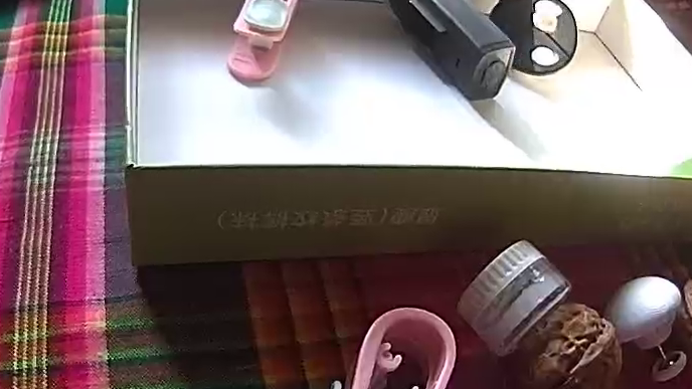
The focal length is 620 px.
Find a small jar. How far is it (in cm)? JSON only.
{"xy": [517, 297], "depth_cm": 14.8}
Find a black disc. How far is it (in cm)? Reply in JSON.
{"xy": [537, 32], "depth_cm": 23.9}
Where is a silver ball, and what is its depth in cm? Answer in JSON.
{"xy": [645, 309], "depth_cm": 15.8}
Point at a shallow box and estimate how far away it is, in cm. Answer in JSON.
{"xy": [416, 216], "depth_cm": 16.2}
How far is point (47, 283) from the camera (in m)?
0.152
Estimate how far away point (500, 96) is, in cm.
23.7
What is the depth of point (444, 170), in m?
0.150
